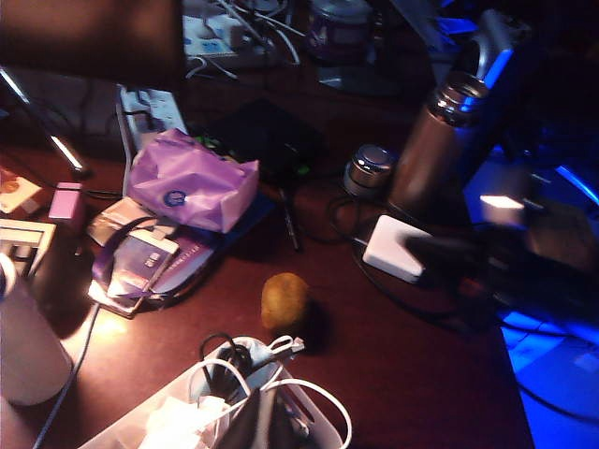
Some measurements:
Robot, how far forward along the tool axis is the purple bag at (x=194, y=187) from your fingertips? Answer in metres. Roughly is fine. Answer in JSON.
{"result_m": 0.41}
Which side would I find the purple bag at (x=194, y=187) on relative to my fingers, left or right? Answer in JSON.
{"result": "left"}
